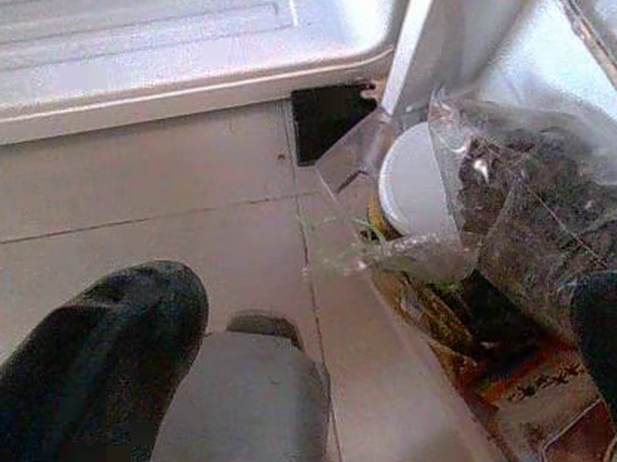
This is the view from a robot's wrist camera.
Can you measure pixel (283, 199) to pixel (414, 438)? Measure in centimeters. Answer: roughly 25.1 centimeters
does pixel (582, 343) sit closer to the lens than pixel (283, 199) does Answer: yes
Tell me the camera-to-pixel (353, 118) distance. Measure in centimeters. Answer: roughly 54.0 centimeters
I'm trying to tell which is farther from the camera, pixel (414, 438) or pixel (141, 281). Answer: pixel (414, 438)
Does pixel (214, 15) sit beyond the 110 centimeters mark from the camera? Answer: no
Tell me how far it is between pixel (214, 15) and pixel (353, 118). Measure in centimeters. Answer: roughly 14.6 centimeters
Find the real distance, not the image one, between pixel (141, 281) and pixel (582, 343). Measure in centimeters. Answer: roughly 7.3 centimeters
